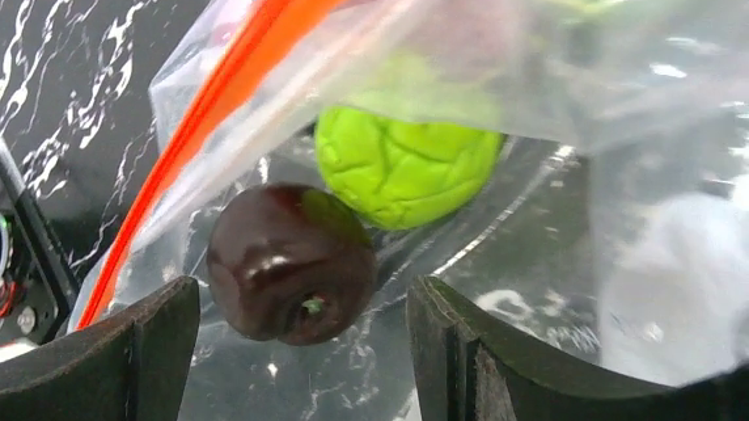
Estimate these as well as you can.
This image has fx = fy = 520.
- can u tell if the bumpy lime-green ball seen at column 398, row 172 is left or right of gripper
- Right.
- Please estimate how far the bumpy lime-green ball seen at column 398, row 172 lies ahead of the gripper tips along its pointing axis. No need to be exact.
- 0.05 m.
